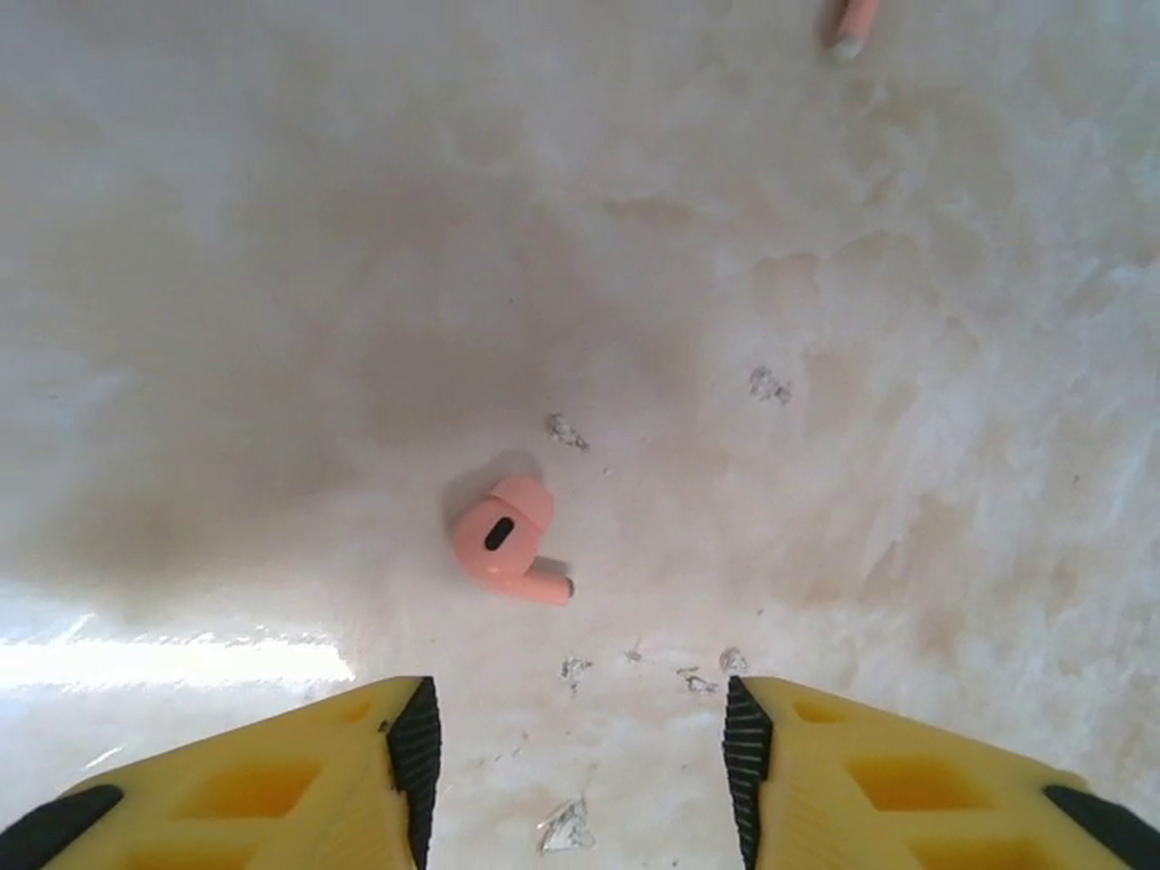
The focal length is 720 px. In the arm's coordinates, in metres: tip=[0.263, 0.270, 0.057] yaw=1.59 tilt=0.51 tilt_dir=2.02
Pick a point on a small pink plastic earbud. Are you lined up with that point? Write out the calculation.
Small pink plastic earbud: pixel (497, 535)
Where the gripper would land: (465, 572)
Error right in the picture ≈ 0.006 m
Error up in the picture ≈ 0.007 m
Picture right, in the arm's axes = (cos(yaw), sin(yaw)) = (cos(1.59), sin(1.59)) = (-0.019, 1.000)
Picture up, in the arm's axes = (-sin(yaw), cos(yaw)) = (-1.000, -0.019)
Move = error right × picture right + error up × picture up = 0.006 × (-0.019, 1.000) + 0.007 × (-1.000, -0.019) = (-0.007, 0.006) m
New position = tip + move = (0.263, 0.270) + (-0.007, 0.006) = (0.256, 0.276) m
Distance to move = √((-0.007)² + 0.006²) = 0.009 m
Lined up (within 0.02 m)? 0.009 < 0.02, so yes
